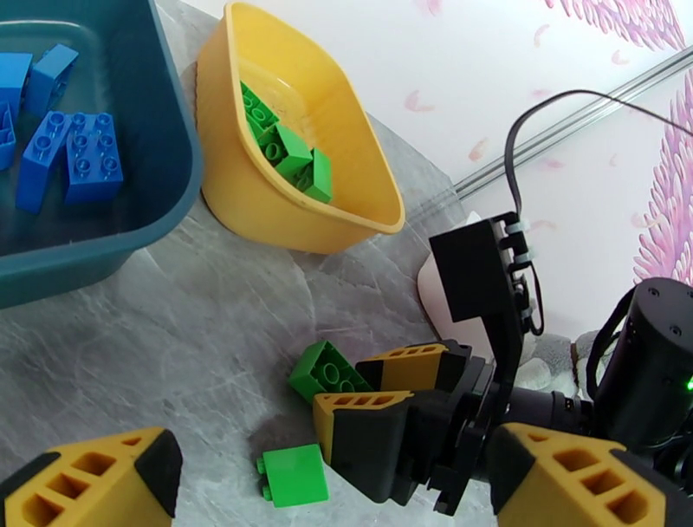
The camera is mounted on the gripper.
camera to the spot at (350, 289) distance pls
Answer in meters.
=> 0.303 meters
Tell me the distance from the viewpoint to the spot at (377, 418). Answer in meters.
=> 0.153 meters
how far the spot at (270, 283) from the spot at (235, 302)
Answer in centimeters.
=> 3.5 centimeters
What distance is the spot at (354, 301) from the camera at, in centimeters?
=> 30.1 centimeters
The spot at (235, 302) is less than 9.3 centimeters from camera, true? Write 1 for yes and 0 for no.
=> 0
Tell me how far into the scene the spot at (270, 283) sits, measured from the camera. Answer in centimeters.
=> 23.9 centimeters
